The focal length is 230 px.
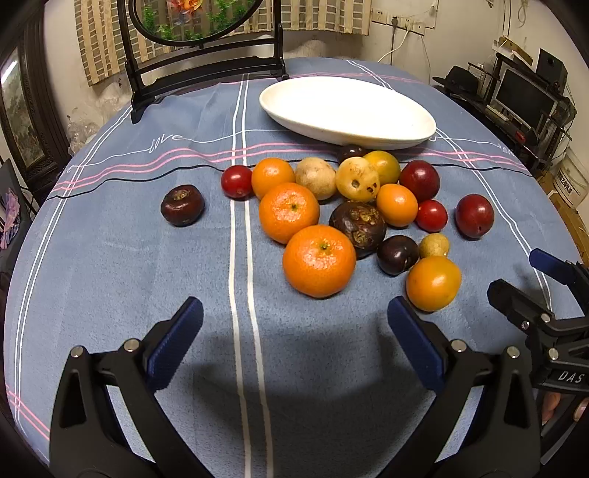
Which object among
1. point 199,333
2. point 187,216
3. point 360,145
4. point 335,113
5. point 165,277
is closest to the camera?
point 199,333

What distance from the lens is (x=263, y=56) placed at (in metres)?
0.848

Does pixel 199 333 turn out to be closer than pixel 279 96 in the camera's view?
Yes

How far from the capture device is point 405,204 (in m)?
0.165

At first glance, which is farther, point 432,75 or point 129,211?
point 432,75

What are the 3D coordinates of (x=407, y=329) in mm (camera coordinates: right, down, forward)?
(50, 42, 85)

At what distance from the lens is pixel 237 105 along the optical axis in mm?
331

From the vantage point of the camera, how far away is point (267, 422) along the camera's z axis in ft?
0.313

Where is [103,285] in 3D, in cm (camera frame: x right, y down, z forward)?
(-16.4, 4.5, 14.0)

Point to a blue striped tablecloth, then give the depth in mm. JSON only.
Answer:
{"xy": [110, 279], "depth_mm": 144}

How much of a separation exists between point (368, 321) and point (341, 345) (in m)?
0.024

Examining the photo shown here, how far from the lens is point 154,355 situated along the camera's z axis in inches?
2.36

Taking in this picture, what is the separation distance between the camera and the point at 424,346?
68 millimetres

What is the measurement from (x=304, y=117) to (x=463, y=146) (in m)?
0.253

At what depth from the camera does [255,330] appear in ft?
0.432

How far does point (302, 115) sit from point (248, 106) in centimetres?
10.5

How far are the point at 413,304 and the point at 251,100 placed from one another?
0.387 meters

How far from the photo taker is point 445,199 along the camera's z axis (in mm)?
200
